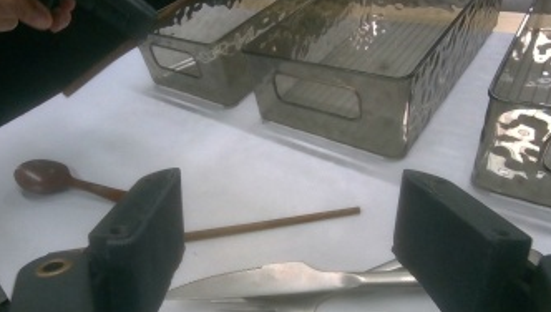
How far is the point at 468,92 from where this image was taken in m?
0.34

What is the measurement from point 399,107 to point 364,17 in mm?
261

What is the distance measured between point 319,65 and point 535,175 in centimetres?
15.8

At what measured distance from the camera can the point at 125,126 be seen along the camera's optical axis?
1.354 feet

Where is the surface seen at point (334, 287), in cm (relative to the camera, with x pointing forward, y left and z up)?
(21.2, -3.5, -7.8)

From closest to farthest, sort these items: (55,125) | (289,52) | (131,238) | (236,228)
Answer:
(131,238), (236,228), (289,52), (55,125)

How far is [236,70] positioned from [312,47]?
0.299 feet

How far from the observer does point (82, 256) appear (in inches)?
2.64

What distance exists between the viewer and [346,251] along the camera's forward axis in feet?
0.80

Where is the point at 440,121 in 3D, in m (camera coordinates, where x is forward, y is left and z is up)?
(0.320, -0.142, 0.029)

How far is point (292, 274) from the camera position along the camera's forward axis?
219 millimetres

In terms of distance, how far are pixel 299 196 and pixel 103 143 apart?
9.56 inches

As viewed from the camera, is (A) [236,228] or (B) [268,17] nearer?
(A) [236,228]

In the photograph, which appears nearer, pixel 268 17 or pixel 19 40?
pixel 268 17

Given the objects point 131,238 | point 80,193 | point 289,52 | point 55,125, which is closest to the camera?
point 131,238

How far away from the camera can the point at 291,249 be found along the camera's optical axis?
0.824ft

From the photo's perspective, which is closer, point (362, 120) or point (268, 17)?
point (362, 120)

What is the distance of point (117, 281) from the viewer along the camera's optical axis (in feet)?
0.22

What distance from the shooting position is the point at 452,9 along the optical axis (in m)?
0.44

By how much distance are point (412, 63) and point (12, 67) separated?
1.06 meters

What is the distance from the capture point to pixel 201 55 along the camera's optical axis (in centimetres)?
36.9

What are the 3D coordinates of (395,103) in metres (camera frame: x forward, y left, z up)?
(0.260, -0.084, 0.037)

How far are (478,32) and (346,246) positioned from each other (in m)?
0.26
